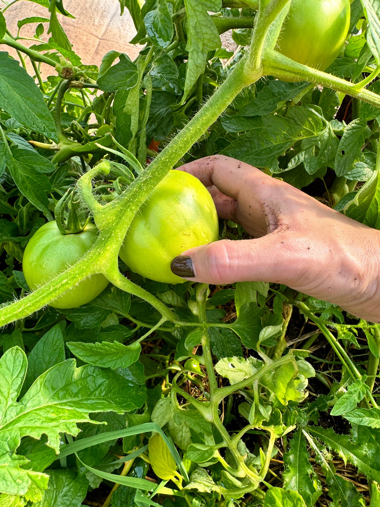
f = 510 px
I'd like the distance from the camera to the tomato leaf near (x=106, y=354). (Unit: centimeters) The depth is 31.6 centimeters.
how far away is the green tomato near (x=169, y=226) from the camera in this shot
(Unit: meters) Its depth is about 0.313 meters.
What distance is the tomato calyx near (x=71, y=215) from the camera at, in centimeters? Approximately 32.4 centimeters.
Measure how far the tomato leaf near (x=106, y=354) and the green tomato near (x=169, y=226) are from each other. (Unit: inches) Around 3.5 inches, point to point.
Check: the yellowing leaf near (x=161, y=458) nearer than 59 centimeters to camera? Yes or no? Yes.
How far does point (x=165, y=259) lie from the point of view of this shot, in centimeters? I'd say 31.8 centimeters.
